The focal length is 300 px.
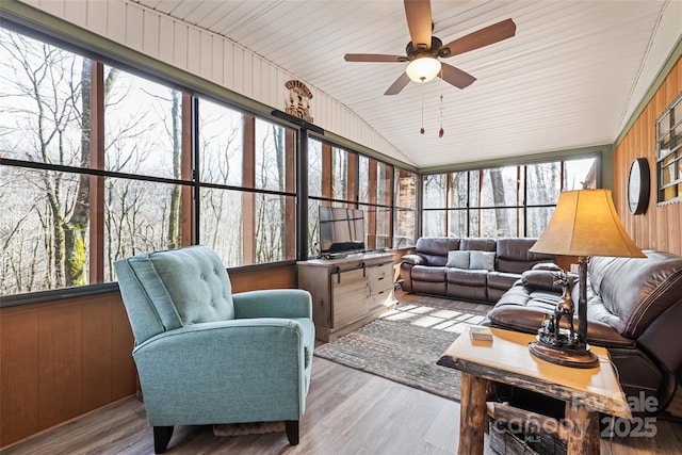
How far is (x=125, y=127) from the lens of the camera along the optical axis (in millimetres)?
2184

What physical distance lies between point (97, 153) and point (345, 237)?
8.57ft

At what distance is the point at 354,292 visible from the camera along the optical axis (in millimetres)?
3492

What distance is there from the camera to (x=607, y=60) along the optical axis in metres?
2.95

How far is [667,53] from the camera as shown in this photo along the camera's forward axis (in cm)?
231

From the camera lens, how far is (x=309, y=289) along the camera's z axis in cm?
331

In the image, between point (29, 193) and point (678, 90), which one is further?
point (678, 90)

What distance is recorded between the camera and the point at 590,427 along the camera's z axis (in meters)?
1.11

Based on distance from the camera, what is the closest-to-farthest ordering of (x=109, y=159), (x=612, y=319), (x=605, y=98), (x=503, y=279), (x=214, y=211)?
(x=612, y=319) → (x=109, y=159) → (x=214, y=211) → (x=605, y=98) → (x=503, y=279)

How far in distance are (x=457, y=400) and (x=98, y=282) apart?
8.41ft

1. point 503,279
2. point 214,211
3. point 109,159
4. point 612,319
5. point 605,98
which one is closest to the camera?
point 612,319

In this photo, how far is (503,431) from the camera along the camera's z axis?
148 cm

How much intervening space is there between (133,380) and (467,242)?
5121mm

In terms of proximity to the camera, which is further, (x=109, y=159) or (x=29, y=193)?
(x=109, y=159)

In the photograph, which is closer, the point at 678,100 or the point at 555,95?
the point at 678,100

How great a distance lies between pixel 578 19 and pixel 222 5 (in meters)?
2.96

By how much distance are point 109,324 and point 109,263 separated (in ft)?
1.36

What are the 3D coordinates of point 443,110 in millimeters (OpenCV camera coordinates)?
(1426, -1625, 4145)

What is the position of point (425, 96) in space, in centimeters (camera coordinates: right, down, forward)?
(109, -169, 386)

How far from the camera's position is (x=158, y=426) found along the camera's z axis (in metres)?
1.57

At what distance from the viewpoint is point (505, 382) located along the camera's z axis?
1.22 m

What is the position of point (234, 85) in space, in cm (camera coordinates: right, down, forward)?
(-102, -136, 287)

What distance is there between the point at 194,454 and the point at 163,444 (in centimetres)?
17
